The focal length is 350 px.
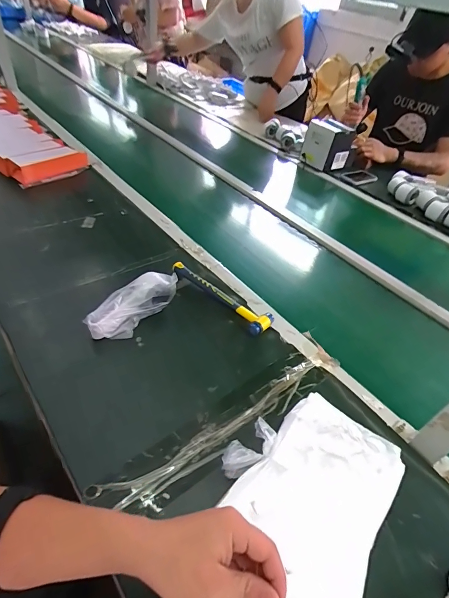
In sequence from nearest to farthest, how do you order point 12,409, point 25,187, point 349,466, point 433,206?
point 349,466, point 25,187, point 433,206, point 12,409

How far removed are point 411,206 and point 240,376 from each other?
0.94 metres

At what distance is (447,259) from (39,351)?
197.3cm

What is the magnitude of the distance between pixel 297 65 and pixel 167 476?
1.75 meters

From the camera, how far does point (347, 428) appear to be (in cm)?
46.2

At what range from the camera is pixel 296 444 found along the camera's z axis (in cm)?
44.5

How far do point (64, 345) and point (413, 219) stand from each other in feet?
3.51

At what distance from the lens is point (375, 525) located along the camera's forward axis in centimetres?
39.8

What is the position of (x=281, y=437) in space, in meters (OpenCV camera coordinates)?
(0.074, 0.182, 0.455)

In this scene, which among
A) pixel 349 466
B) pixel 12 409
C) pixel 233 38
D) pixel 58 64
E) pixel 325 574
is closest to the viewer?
pixel 325 574

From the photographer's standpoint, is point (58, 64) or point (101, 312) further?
point (58, 64)

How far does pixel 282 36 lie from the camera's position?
1515 mm

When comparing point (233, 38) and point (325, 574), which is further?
point (233, 38)

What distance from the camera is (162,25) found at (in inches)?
83.27

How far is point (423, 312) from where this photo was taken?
2.558 ft

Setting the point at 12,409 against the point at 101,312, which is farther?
the point at 12,409

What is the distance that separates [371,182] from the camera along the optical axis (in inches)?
50.84

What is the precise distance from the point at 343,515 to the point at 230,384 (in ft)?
0.78

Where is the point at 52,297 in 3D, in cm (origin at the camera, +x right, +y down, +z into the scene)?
(-33.4, -0.3, 67.6)

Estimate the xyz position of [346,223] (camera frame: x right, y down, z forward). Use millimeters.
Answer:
(680, -422, 1943)

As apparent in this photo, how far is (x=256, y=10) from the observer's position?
1.50 m

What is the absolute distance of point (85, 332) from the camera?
2.012ft

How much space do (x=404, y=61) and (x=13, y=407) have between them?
1.92 m
